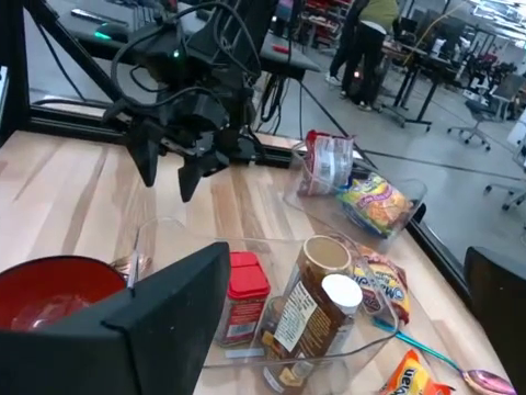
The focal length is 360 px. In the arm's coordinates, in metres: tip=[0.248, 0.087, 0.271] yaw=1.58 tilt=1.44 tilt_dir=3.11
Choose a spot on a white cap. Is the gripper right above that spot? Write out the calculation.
White cap: pixel (342, 289)
Where the gripper would land: below the picture
Error right in the picture ~ 0.070 m
Error up in the picture ~ 0.196 m
Picture right, in the arm's axes = (cos(yaw), sin(yaw)) = (cos(1.58), sin(1.58)) = (-0.009, 1.000)
Picture up, in the arm's axes = (-sin(yaw), cos(yaw)) = (-1.000, -0.009)
Move = error right * picture right + error up * picture up = 0.070 * (-0.009, 1.000) + 0.196 * (-1.000, -0.009) = (-0.197, 0.068) m
New position = tip + move = (0.248, 0.087) + (-0.197, 0.068) = (0.051, 0.155) m
Length of the move = sqrt((-0.197)**2 + 0.068**2) = 0.208 m
Lined up (within 0.02 m)? 0.208 >= 0.02, so no
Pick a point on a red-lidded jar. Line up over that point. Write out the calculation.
Red-lidded jar: pixel (249, 285)
Where the gripper would land: below the picture
Error right in the picture ~ -0.024 m
Error up in the picture ~ 0.194 m
Picture right, in the arm's axes = (cos(yaw), sin(yaw)) = (cos(1.58), sin(1.58)) = (-0.009, 1.000)
Picture up, in the arm's axes = (-sin(yaw), cos(yaw)) = (-1.000, -0.009)
Move = error right * picture right + error up * picture up = -0.024 * (-0.009, 1.000) + 0.194 * (-1.000, -0.009) = (-0.194, -0.026) m
New position = tip + move = (0.248, 0.087) + (-0.194, -0.026) = (0.054, 0.061) m
Length of the move = sqrt((-0.194)**2 + (-0.026)**2) = 0.196 m
Lined up before moving (within 0.02 m)? 0.196 >= 0.02, so no
